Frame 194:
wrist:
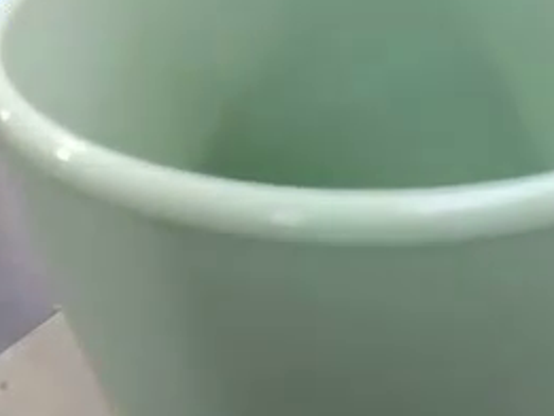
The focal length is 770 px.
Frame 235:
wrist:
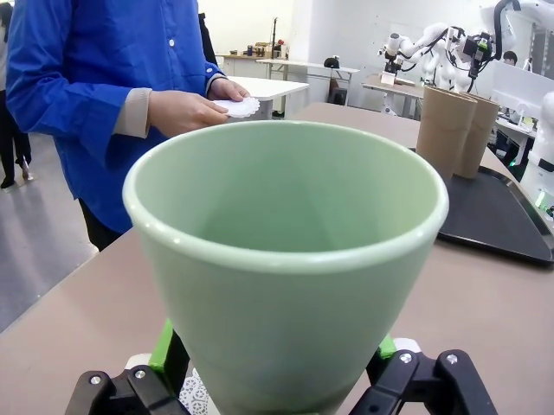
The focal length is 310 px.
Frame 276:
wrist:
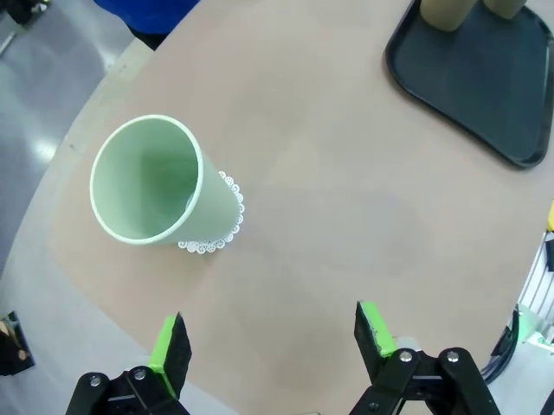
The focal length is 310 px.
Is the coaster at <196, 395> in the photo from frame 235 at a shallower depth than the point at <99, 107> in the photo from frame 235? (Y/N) Y
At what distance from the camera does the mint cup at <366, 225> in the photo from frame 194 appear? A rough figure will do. 2 inches
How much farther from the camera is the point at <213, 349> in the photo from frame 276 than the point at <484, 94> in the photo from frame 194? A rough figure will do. 8 inches
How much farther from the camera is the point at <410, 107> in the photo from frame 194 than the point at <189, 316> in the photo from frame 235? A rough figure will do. 2 inches
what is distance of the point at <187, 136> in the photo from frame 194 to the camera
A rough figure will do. 4 inches
